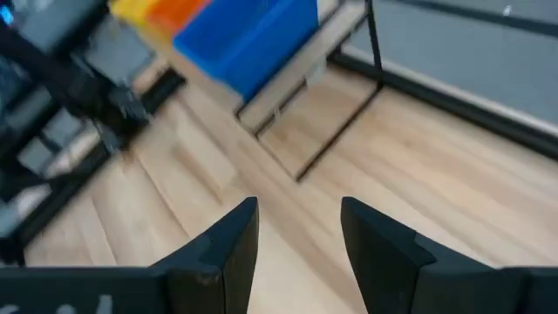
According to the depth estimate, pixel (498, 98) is 115 centimetres from the camera.
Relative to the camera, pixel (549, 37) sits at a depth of 118 centimetres.
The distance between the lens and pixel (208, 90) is 38 centimetres.
